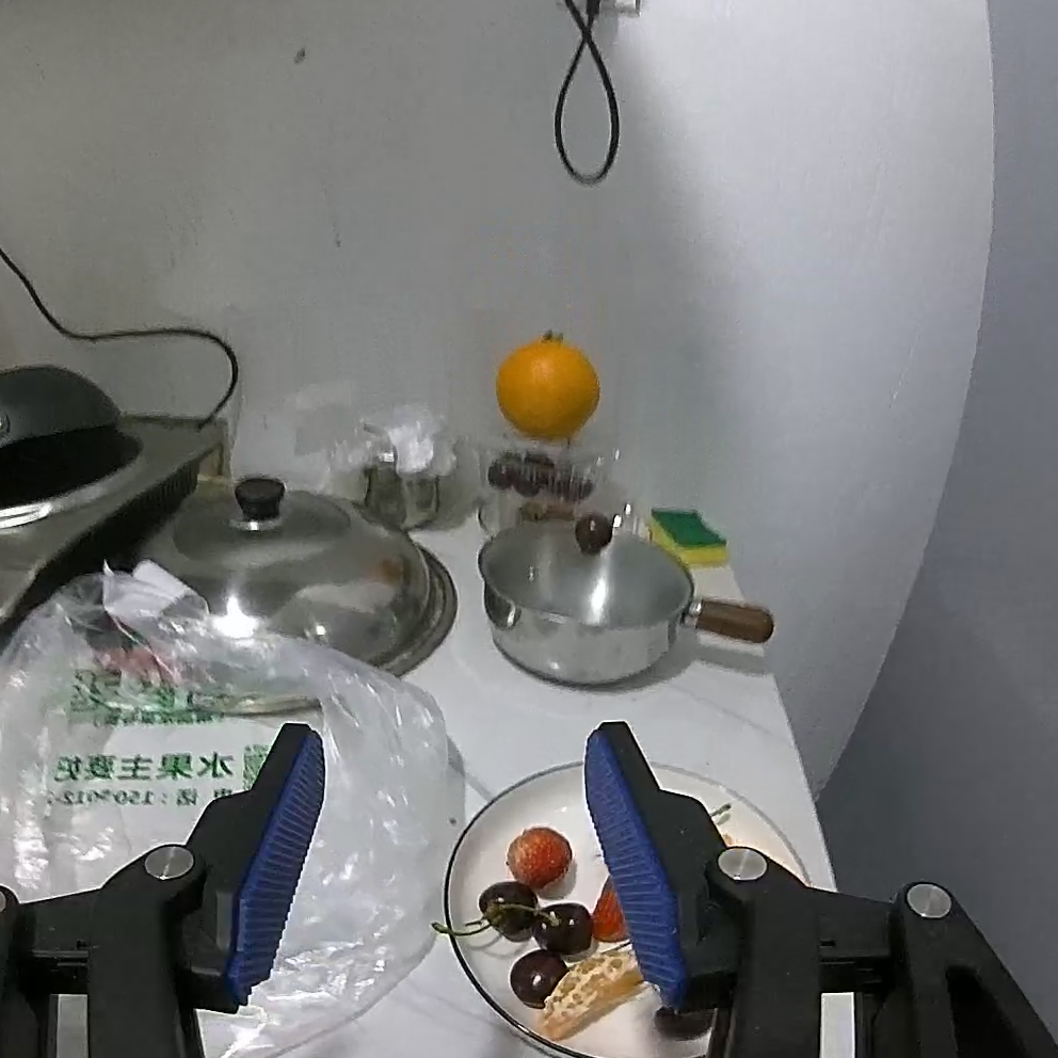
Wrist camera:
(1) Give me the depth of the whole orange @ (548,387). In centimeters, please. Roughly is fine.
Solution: 55 cm
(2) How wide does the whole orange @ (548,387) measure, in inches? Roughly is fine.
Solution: 4 in
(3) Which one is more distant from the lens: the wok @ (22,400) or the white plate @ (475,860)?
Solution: the wok
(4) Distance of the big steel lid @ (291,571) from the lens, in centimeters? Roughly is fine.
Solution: 49 cm
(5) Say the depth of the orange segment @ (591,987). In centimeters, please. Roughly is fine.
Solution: 22 cm
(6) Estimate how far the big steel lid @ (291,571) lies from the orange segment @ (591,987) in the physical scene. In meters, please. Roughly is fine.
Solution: 0.36 m
